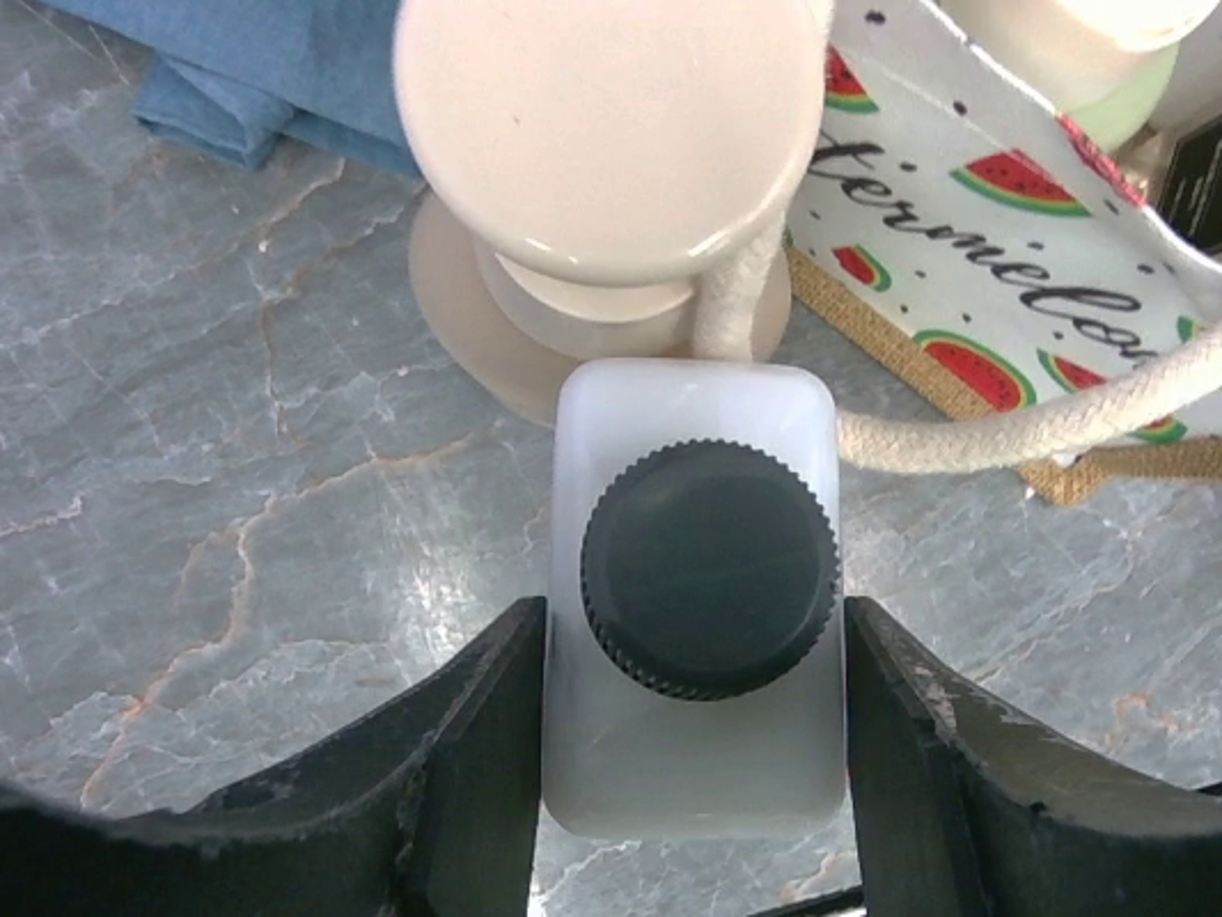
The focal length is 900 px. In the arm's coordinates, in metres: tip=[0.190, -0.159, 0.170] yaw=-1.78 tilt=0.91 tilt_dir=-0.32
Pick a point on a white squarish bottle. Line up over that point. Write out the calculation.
White squarish bottle: at (702, 620)
Going straight down, the gripper lands at: (697, 618)
Offset right in the picture ~ -0.004 m
Offset up in the picture ~ 0.003 m
Picture right, in the arm's axes = (cos(yaw), sin(yaw)) = (cos(-1.78), sin(-1.78)) = (-0.208, -0.978)
Picture up, in the arm's axes = (-sin(yaw), cos(yaw)) = (0.978, -0.208)
Move = offset right * picture right + offset up * picture up = -0.004 * (-0.208, -0.978) + 0.003 * (0.978, -0.208) = (0.004, 0.003) m
Goal = tip + move = (0.190, -0.159) + (0.004, 0.003) = (0.194, -0.156) m
Length of the move = sqrt(0.004**2 + 0.003**2) = 0.005 m
Lined up to begin with (within 0.02 m)? 0.005 < 0.02, so yes
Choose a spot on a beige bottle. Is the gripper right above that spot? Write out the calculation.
Beige bottle: at (606, 92)
Going straight down, the gripper lands at: (697, 618)
Offset right in the picture ~ -0.016 m
Offset up in the picture ~ 0.063 m
Picture right, in the arm's axes = (cos(yaw), sin(yaw)) = (cos(-1.78), sin(-1.78)) = (-0.208, -0.978)
Picture up, in the arm's axes = (-sin(yaw), cos(yaw)) = (0.978, -0.208)
Move = offset right * picture right + offset up * picture up = -0.016 * (-0.208, -0.978) + 0.063 * (0.978, -0.208) = (0.065, 0.003) m
Goal = tip + move = (0.190, -0.159) + (0.065, 0.003) = (0.255, -0.156) m
Length of the move = sqrt(0.065**2 + 0.003**2) = 0.065 m
Lined up (within 0.02 m)? 0.065 >= 0.02, so no
